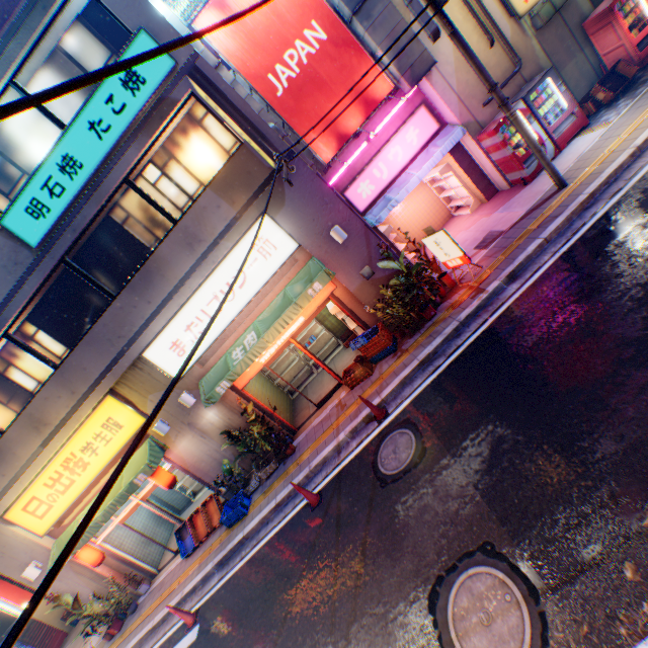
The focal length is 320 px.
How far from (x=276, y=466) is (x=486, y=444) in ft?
22.3

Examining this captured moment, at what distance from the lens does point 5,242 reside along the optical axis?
8.20 m

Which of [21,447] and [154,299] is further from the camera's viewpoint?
[21,447]

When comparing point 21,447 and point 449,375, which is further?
point 21,447

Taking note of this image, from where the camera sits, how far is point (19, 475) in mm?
9891

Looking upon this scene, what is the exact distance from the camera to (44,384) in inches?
368

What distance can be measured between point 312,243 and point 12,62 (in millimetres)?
7797

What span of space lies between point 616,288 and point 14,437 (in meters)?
15.2

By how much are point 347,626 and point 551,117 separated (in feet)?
44.9

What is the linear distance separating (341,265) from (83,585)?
1402 cm

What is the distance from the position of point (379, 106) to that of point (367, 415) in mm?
9037

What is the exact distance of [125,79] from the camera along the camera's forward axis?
24.7 ft

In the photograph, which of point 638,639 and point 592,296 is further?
point 592,296

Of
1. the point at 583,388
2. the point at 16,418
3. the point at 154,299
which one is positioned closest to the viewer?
the point at 583,388

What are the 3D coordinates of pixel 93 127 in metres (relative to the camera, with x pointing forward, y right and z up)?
(7.70, -5.47, 4.68)

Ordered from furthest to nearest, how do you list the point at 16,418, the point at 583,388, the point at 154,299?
the point at 16,418, the point at 154,299, the point at 583,388

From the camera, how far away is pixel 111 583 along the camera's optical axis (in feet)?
37.1

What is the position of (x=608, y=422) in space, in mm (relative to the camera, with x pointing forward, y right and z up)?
(4305, 3773, -1312)

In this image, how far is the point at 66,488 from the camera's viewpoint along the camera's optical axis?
10305mm

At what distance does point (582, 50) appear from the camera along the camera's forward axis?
1012 cm

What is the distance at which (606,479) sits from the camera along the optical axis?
3912 millimetres

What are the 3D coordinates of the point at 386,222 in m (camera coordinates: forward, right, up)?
(13.30, 2.56, 4.18)

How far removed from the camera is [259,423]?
404 inches
